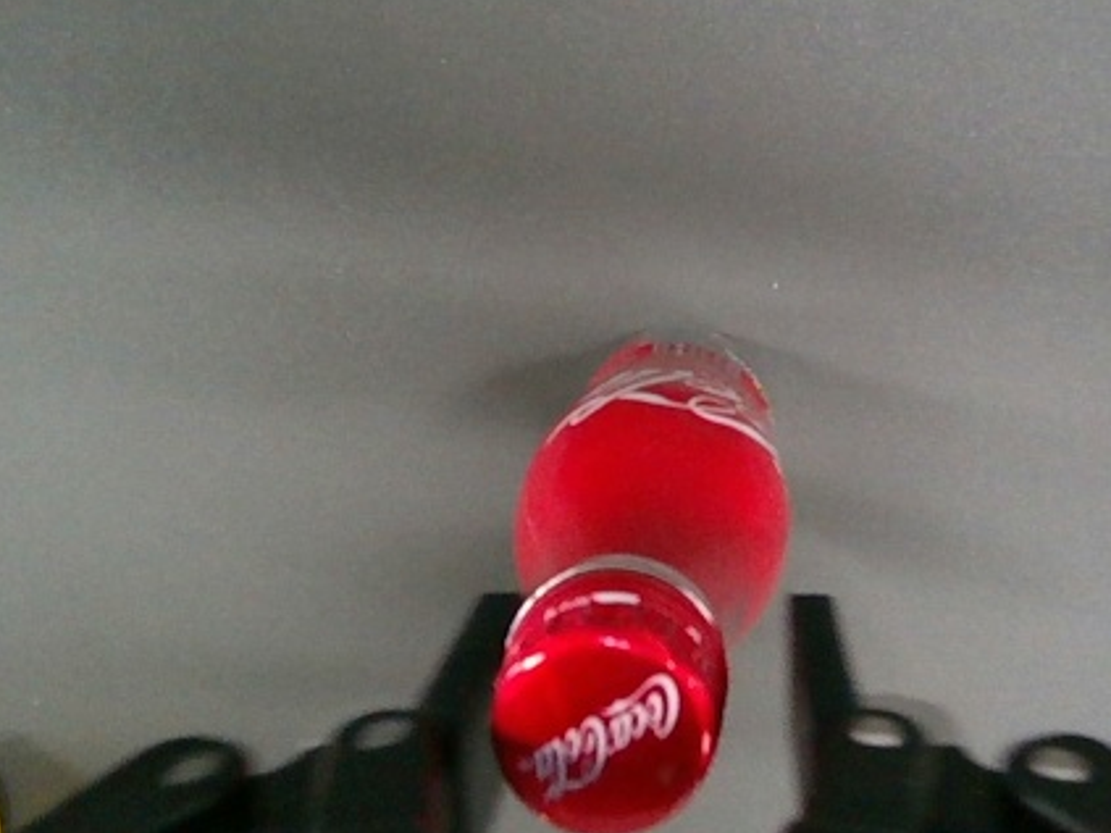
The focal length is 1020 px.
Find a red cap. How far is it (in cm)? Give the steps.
Position in the image: (615, 674)
Edge pixels: (577, 830), (642, 570)
Size in the image = √((642 − 577)² + (830 − 570)²) = 268 px
True size ≈ 2.9 cm
Depth = focal length × true size / size in the image = 1020 × 2.9 / 268 = 11.0 cm
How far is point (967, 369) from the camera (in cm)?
29.3
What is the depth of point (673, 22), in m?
0.285
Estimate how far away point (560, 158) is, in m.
0.289
